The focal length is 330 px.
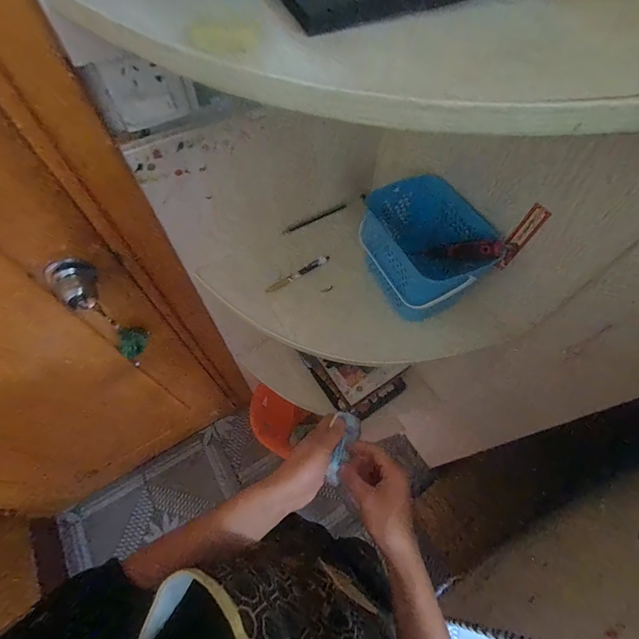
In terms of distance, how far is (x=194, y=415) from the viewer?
3.998 feet

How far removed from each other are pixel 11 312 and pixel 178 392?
1.814 feet

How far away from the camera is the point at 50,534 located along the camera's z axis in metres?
1.094

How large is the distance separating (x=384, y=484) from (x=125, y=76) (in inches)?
21.87

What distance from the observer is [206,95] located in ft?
1.468

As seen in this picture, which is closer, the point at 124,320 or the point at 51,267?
the point at 51,267

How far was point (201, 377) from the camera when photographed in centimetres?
112.7

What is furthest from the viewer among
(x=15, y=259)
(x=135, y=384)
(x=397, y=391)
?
(x=135, y=384)

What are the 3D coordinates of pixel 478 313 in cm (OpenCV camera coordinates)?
(29.9, -1.1, 62.3)

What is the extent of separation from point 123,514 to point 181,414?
0.414 meters

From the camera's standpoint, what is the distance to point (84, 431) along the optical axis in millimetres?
992

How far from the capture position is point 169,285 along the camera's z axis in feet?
2.154

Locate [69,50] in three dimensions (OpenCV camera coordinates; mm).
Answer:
(-247, -267, 331)

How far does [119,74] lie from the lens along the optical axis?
0.380m

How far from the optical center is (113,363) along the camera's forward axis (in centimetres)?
93.7

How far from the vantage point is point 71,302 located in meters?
0.508

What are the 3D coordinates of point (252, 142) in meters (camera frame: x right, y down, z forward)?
(-0.101, -0.270, 0.507)

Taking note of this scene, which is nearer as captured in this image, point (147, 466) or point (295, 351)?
point (295, 351)

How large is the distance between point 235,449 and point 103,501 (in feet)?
1.520

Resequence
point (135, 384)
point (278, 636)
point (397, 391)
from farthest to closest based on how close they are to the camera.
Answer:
point (135, 384)
point (397, 391)
point (278, 636)

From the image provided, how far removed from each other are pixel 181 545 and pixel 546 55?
0.563 m

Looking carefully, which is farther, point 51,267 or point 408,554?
point 51,267

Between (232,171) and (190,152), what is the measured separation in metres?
0.074
